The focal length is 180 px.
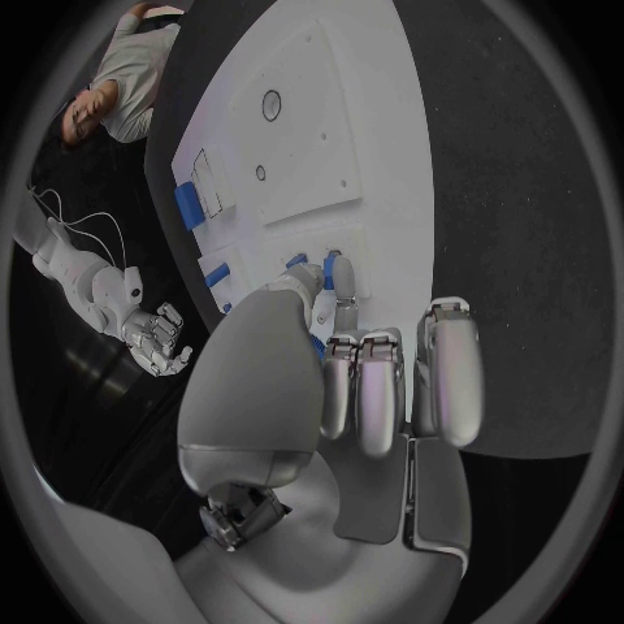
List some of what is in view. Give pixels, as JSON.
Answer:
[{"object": "pinched peg", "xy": [330, 269]}]

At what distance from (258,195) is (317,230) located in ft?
0.234

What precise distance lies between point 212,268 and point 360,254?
254 millimetres

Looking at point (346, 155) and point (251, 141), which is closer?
point (346, 155)

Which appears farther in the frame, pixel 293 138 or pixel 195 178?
pixel 195 178

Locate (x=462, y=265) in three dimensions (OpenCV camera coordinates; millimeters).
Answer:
(112, -29, 101)

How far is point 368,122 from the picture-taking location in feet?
0.291

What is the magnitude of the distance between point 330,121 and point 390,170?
52 mm

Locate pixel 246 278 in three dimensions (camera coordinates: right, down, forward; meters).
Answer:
(-0.097, -0.041, 0.239)

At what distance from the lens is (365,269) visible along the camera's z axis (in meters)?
0.142

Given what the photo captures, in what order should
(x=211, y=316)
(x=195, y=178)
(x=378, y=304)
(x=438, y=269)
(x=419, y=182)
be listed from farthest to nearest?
1. (x=211, y=316)
2. (x=195, y=178)
3. (x=378, y=304)
4. (x=438, y=269)
5. (x=419, y=182)

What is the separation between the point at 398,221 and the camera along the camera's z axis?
0.370ft

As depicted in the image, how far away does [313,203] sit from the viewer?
0.133 metres

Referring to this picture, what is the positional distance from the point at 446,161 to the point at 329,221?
0.099 meters

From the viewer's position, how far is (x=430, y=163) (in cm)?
8.2

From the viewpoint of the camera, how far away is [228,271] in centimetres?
23.7

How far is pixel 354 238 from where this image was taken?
13.2cm

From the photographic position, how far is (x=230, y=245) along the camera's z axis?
0.228m
